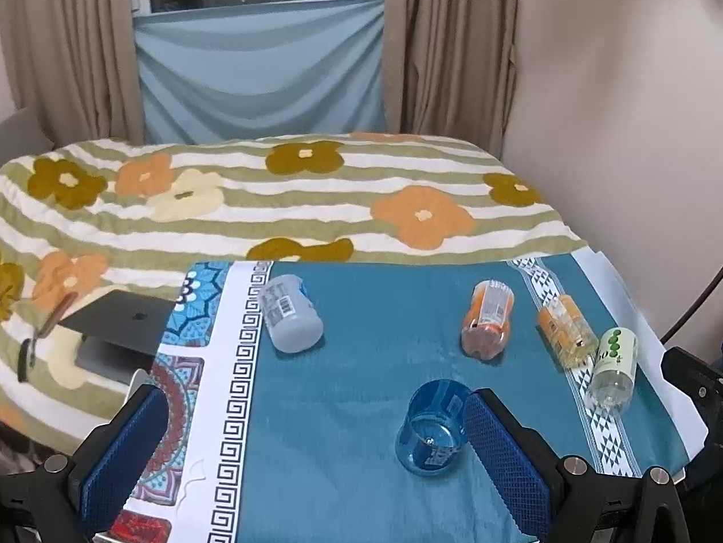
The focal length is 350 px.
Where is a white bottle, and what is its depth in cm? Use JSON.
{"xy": [293, 321], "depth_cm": 37.5}
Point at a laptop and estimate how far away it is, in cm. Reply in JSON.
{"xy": [121, 326], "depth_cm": 58.5}
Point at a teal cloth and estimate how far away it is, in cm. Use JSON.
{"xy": [327, 497], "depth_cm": 29.0}
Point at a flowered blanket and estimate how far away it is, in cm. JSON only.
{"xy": [92, 217], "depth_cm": 93.4}
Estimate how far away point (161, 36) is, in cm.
112.5
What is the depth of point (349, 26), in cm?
120.7
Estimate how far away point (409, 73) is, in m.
1.288
